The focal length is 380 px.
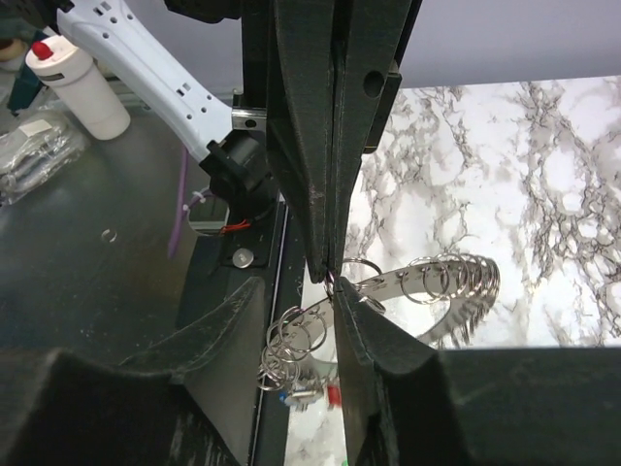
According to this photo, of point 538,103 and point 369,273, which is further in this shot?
point 538,103

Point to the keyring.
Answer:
[456, 282]

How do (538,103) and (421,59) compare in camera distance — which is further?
(421,59)

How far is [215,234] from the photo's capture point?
0.55 metres

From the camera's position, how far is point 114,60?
39.9 centimetres

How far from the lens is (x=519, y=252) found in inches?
18.72

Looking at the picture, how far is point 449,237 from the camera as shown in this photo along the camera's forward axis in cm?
50.0

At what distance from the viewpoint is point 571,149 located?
54.6 centimetres

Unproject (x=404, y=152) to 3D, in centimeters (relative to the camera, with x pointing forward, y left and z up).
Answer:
(58.8, -14.1, 12.7)

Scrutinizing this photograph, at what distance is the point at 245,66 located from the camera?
0.17 meters

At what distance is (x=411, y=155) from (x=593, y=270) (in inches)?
11.01

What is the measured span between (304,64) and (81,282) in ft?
1.79

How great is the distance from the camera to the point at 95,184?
646mm

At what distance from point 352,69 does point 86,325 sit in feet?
1.71

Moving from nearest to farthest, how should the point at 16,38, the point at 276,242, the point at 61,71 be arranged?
the point at 276,242, the point at 61,71, the point at 16,38

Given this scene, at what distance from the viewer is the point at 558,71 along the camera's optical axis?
0.64m

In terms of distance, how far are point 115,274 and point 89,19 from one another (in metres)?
0.33

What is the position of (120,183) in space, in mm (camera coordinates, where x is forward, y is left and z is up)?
(639, 324, 86)
